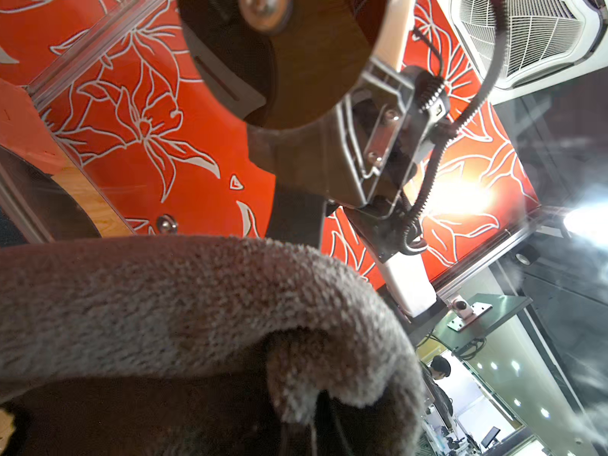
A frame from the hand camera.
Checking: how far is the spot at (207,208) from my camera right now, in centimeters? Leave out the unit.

69.0

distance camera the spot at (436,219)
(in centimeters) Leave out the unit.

72.1

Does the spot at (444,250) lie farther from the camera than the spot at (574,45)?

nope

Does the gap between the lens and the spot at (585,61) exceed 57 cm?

yep

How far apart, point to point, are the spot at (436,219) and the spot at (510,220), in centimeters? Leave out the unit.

21.6

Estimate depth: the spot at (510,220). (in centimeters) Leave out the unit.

73.9

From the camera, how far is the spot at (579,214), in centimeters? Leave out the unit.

60.2

